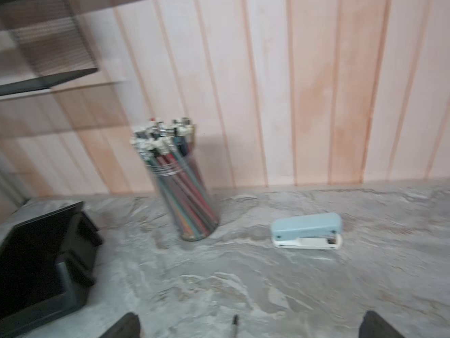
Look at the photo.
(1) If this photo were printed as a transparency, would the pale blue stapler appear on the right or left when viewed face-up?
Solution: right
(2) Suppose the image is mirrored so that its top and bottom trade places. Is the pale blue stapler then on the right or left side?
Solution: right
